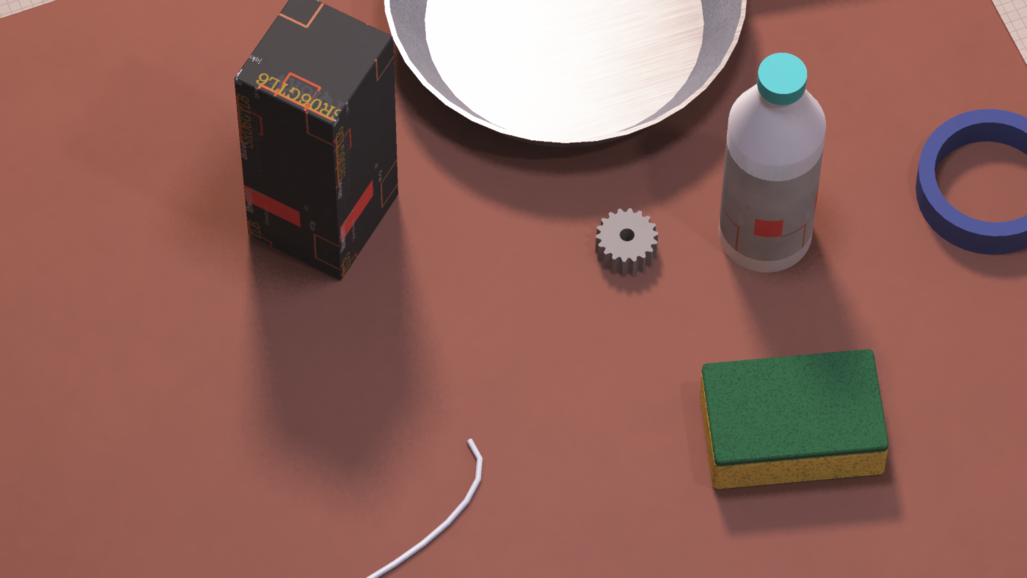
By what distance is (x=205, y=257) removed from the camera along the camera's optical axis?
2865 millimetres

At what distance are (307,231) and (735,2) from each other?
1.086ft

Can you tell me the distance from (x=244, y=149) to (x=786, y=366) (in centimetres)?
36.7

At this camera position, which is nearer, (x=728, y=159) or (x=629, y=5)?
(x=728, y=159)

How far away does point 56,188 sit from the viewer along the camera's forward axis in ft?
9.48

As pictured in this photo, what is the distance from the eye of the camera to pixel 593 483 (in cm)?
278.5

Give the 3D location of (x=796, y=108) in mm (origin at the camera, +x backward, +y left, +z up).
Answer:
(-2724, -174, 111)

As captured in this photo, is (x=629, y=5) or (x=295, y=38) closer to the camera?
(x=295, y=38)

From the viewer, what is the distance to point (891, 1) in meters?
2.97

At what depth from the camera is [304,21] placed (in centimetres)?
272.7

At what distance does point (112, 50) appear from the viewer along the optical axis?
2942 mm

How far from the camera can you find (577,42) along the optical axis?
2.94m

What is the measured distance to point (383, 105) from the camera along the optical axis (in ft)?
9.09

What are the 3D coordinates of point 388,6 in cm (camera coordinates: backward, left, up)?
(-290.8, 8.2, 18.6)

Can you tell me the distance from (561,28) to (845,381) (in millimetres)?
337

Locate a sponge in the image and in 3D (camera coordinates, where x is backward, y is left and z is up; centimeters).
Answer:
[793,419], at (-276.5, -17.5, -8.1)

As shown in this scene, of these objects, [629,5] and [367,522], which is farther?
[629,5]

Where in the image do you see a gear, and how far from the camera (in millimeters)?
(626, 242), 2850 millimeters

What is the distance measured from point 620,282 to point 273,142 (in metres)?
0.26
